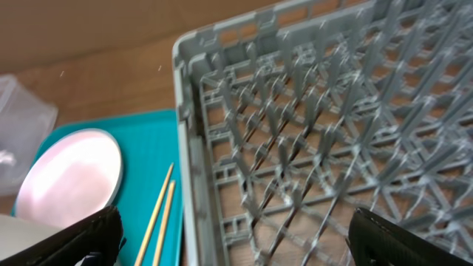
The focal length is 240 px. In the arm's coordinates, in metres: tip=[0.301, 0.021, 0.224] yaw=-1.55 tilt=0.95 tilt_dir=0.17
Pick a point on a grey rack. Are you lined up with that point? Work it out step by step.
Grey rack: pixel (324, 99)
Going straight down, the gripper lands at: (273, 250)
Offset right in the picture ≈ 0.088 m
Offset up in the picture ≈ 0.194 m
Picture right, in the arm's axes = (cos(yaw), sin(yaw)) = (cos(-1.55), sin(-1.55)) = (0.021, -1.000)
Picture up, in the arm's axes = (-sin(yaw), cos(yaw)) = (1.000, 0.021)
Move = offset right × picture right + offset up × picture up = 0.088 × (0.021, -1.000) + 0.194 × (1.000, 0.021) = (0.196, -0.084) m
New position = tip + move = (0.301, 0.021) + (0.196, -0.084) = (0.497, -0.063) m
Length of the move = √(0.196² + (-0.084)²) = 0.213 m
Lined up (within 0.02 m)? 0.213 ≥ 0.02, so no
